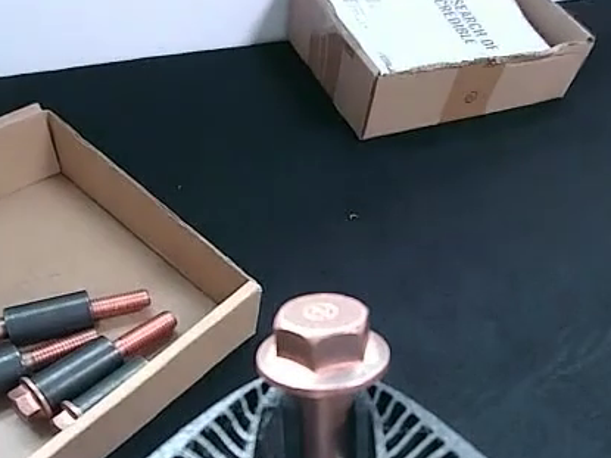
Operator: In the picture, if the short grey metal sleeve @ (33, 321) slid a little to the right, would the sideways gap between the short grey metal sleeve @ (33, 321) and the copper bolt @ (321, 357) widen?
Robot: no
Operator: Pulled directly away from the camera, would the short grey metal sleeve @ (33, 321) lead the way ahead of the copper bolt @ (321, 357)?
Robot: yes
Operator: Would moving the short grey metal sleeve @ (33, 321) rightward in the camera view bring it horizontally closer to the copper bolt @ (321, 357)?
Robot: yes
